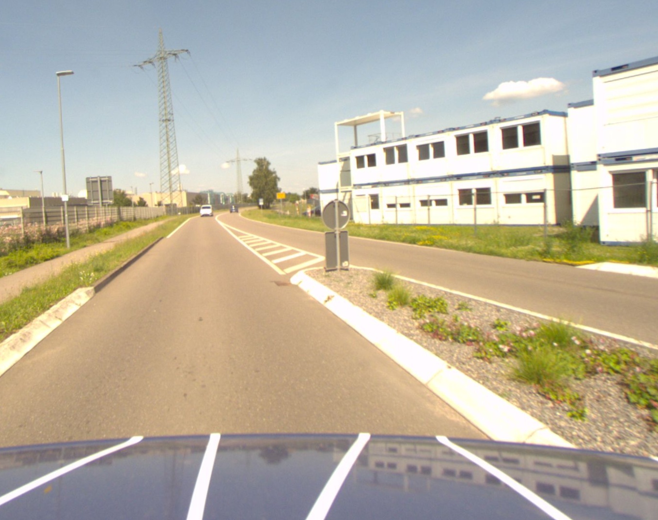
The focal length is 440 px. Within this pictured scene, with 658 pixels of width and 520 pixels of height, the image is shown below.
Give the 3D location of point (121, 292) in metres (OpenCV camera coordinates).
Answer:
(-4.20, 0.70, 8.29)

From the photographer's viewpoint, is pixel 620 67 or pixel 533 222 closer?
pixel 620 67

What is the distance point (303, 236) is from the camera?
69.5ft

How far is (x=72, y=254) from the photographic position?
1687 cm

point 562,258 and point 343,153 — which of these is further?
point 343,153

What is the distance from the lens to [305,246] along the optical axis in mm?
16777

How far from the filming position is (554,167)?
79.3 ft

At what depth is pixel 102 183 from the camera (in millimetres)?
32724

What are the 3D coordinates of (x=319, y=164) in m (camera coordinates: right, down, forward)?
(-1.28, -9.33, 43.26)

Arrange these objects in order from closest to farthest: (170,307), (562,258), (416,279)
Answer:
(170,307) < (416,279) < (562,258)

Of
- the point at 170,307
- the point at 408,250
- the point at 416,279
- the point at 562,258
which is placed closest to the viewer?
the point at 170,307

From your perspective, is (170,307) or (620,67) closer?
(170,307)

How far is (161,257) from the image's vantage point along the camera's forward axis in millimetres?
14335

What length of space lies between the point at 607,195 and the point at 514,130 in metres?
11.1

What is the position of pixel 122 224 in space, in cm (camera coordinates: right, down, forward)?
(-1690, -276, 3306)

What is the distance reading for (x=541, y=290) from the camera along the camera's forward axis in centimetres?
894

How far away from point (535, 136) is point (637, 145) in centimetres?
1259

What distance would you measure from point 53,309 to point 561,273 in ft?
32.6

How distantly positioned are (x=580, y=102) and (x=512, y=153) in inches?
145

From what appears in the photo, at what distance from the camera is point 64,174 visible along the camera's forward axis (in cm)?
1705

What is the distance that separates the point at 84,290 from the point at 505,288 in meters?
7.70

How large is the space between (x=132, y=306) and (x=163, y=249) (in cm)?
1024

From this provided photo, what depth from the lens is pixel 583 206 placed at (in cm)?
2290
